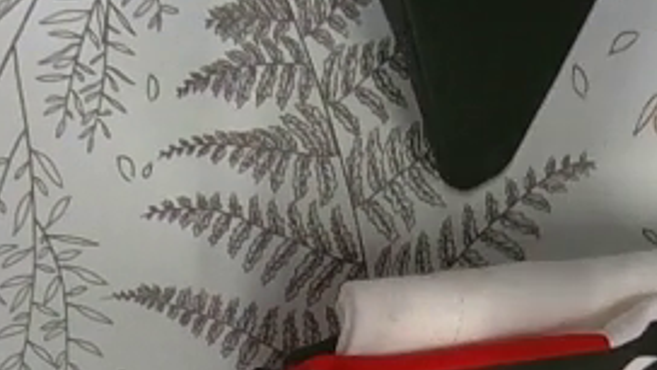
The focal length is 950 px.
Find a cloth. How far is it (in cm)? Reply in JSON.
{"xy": [409, 313], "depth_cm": 17.3}
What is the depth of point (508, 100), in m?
0.17
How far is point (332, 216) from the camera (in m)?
0.20
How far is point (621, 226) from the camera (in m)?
0.20
